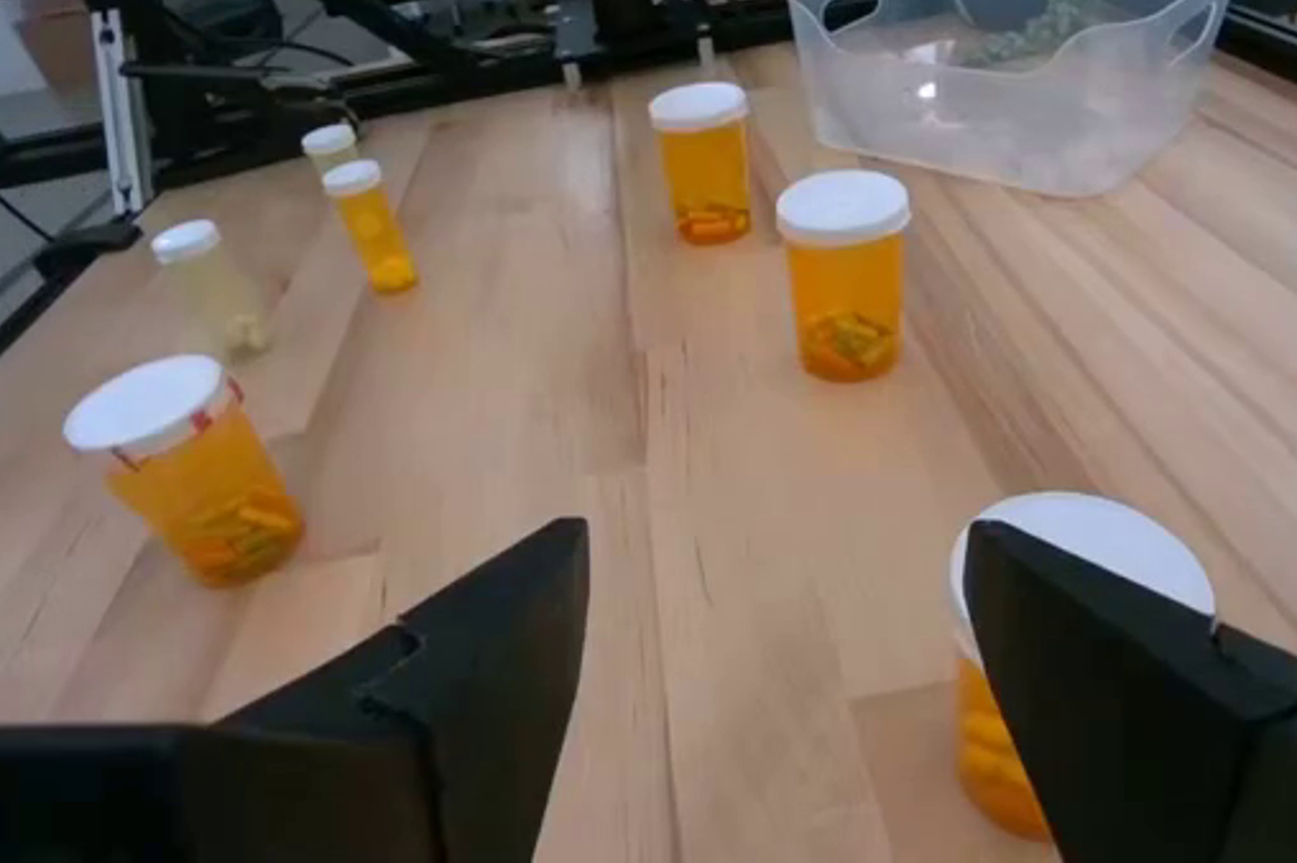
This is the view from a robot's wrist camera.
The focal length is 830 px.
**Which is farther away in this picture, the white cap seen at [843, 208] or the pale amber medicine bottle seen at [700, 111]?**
the pale amber medicine bottle

